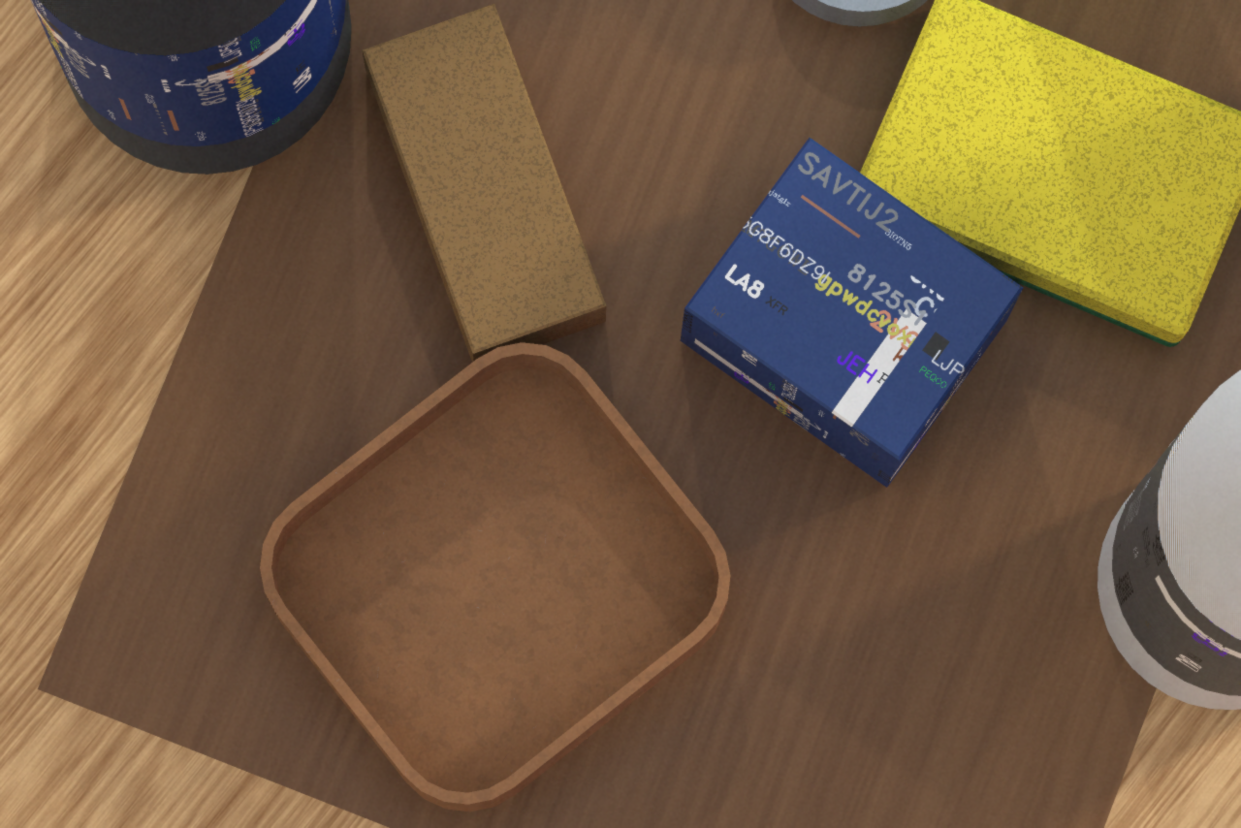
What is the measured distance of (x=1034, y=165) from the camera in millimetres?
1452

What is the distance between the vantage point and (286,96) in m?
1.42

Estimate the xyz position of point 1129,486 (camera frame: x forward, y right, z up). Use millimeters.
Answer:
(1461, 151, -21)

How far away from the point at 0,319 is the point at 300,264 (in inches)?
3.57

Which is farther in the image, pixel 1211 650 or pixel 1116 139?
pixel 1116 139

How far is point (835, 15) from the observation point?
1474 millimetres

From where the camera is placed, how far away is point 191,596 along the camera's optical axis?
4.768 feet

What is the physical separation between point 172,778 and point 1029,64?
0.33 metres

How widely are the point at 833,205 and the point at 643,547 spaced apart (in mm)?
120

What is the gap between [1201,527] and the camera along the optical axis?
1.26 meters

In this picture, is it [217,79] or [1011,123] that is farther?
[1011,123]

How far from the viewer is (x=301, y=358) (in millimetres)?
1465

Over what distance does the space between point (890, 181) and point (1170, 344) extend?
9.8 centimetres

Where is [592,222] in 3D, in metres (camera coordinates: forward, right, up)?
(1.472, -0.008, 0.057)

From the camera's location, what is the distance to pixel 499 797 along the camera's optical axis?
4.672ft

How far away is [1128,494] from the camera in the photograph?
146.1cm

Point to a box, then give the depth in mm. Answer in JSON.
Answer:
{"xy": [847, 311], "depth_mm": 1412}
